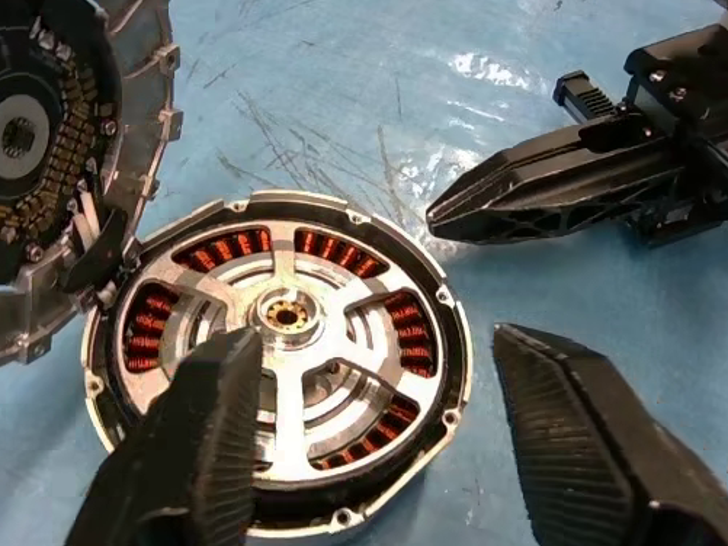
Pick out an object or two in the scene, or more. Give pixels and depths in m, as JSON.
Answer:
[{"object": "rotor", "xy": [288, 360], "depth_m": 0.140}]

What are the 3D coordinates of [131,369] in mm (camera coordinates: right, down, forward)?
(-57, 24, 135)

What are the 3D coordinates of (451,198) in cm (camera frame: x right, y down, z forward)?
(2.8, -2.4, 19.0)

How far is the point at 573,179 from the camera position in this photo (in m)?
0.183

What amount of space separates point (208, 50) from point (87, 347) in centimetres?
18.0

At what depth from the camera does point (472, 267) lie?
0.689 feet

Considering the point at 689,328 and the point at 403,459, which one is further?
the point at 689,328

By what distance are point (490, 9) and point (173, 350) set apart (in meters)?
0.275

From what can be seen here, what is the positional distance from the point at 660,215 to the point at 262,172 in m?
0.145

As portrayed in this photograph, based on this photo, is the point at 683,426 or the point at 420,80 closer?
the point at 683,426

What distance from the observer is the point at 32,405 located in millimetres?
154

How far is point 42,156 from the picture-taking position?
0.112 m

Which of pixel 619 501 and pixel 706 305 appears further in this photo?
pixel 706 305

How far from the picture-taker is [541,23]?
1.059 ft

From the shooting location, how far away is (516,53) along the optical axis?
11.89 inches

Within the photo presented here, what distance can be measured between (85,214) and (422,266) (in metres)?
0.088

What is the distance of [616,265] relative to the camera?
0.224 metres

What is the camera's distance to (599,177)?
183mm
